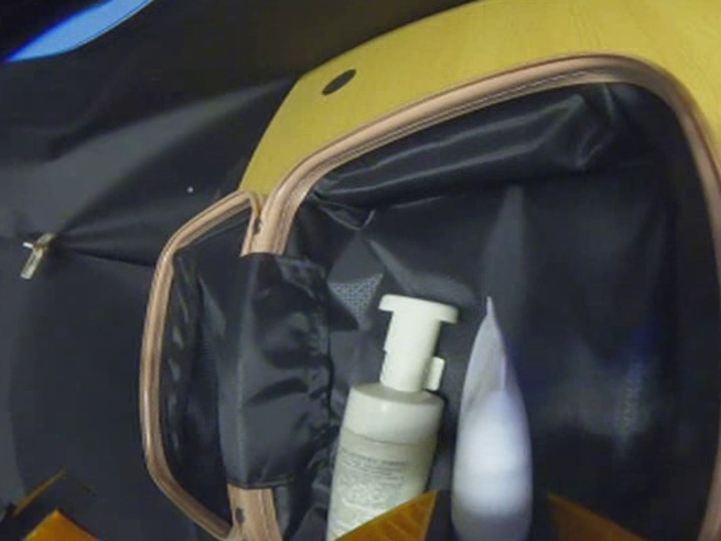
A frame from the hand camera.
Input: How far does the camera sit from point (341, 316)? Round it.
Output: 23 cm
Input: I want to know how far point (384, 403) is from the camera. Round it.
Output: 16 cm
Input: Estimate the distance between the camera and point (620, 504). Round it.
Output: 11 cm
Input: How far off is point (241, 310) from whoever took this picture? Round it.
Output: 21 cm
Input: I'm trying to figure out if point (313, 455) or point (498, 285) is closer to the camera. Which?
Output: point (498, 285)
Input: Kindly provide the distance between point (276, 189) and point (241, 310). Round it.
Output: 7 cm
